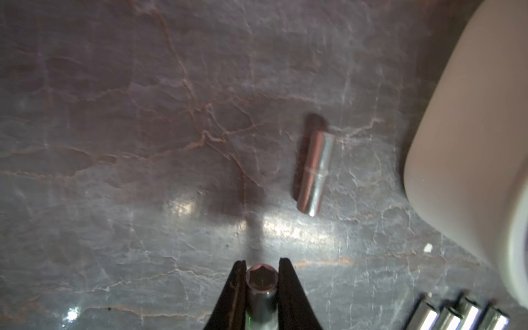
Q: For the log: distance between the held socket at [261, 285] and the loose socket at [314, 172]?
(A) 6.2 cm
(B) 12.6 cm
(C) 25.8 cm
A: (A) 6.2 cm
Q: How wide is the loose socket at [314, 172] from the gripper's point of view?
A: 1.4 cm
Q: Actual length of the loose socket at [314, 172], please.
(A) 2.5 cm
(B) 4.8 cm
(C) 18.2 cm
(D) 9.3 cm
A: (B) 4.8 cm
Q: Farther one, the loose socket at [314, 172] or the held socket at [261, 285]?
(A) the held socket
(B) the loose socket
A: (B) the loose socket
